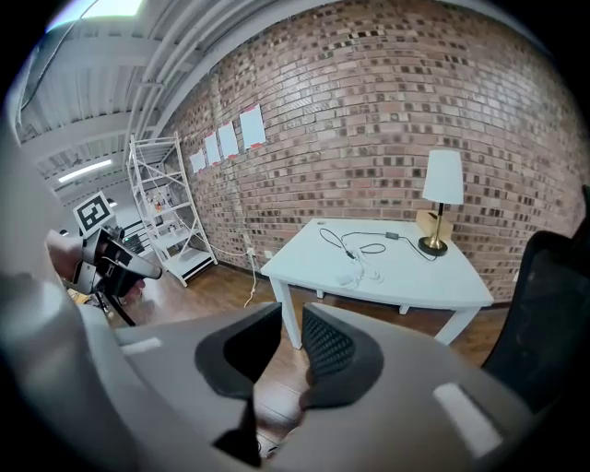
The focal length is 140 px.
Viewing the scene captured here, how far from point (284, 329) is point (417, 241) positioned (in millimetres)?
1081

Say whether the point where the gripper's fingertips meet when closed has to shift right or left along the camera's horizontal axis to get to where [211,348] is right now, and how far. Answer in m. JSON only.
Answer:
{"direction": "left", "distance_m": 0.030}

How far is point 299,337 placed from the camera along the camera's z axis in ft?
2.541

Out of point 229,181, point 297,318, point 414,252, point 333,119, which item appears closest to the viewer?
point 414,252

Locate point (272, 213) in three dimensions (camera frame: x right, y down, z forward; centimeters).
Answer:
(-17.6, -17.3, 114.1)

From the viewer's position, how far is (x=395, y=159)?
607 mm

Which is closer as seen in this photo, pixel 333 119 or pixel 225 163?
pixel 333 119

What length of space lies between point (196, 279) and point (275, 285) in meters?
1.812

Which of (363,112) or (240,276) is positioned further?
(240,276)

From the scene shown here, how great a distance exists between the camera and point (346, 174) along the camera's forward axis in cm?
76.9

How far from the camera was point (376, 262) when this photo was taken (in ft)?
1.479

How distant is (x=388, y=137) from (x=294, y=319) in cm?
111.9

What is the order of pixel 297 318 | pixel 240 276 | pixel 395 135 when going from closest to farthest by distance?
pixel 395 135 < pixel 297 318 < pixel 240 276

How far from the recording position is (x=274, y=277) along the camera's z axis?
50.6 centimetres

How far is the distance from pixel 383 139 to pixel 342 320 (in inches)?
35.18

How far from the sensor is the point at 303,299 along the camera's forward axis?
4.066 feet

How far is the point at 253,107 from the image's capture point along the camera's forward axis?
0.803 meters

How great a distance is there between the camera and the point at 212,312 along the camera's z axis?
3.927ft

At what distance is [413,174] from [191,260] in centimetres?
270.5

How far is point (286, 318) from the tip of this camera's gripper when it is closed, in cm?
68.3

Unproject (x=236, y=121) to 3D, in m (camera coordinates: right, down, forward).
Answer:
(-0.469, -0.930, 0.910)

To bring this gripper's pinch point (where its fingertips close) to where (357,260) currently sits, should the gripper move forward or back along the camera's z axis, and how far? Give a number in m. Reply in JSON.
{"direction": "forward", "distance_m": 0.328}

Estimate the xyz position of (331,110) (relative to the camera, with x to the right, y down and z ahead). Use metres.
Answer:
(0.220, -0.721, 0.634)

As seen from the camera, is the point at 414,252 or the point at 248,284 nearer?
the point at 414,252

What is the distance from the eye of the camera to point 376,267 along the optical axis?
1.391 feet

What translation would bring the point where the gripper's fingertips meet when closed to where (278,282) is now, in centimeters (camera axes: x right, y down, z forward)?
(-5.3, 14.4, 43.9)

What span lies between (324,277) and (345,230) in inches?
14.88
